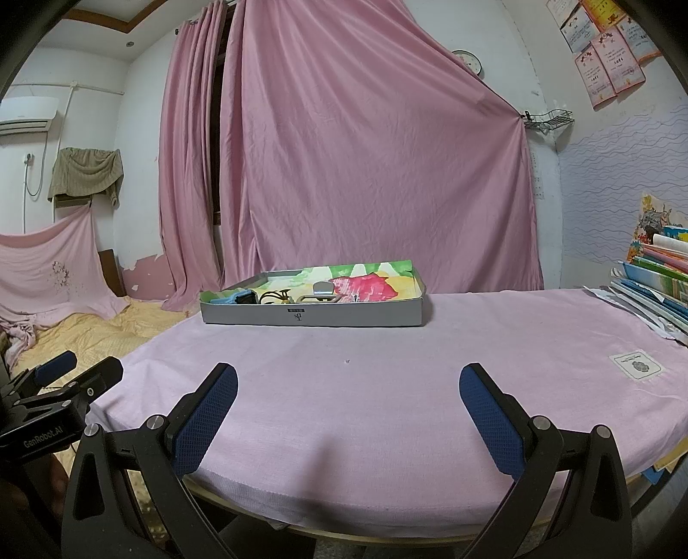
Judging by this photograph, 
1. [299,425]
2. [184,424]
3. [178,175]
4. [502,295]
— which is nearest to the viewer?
[184,424]

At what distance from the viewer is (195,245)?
149.0cm

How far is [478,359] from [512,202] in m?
1.098

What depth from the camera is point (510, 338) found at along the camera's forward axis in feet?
0.854

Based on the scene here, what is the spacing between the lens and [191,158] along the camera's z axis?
4.113ft

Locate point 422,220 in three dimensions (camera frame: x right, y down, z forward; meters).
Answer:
(0.335, -0.307, 1.106)

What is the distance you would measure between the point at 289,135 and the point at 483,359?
1.270 meters

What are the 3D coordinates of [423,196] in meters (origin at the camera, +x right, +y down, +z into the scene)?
(0.342, -0.412, 1.087)

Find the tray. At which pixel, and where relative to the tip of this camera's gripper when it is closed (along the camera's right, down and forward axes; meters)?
(313, 316), offset (-0.043, -0.002, 0.211)

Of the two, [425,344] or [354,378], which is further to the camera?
[425,344]

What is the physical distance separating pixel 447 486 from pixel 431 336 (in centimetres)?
19.9

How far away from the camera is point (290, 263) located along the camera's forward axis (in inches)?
45.85

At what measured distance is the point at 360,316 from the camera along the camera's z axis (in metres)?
0.330

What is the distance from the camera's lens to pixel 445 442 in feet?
0.463

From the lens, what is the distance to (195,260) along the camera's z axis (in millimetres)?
1546

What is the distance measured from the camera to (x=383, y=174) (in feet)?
3.607

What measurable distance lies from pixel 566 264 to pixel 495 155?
0.682 metres

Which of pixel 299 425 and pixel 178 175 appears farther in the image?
pixel 178 175
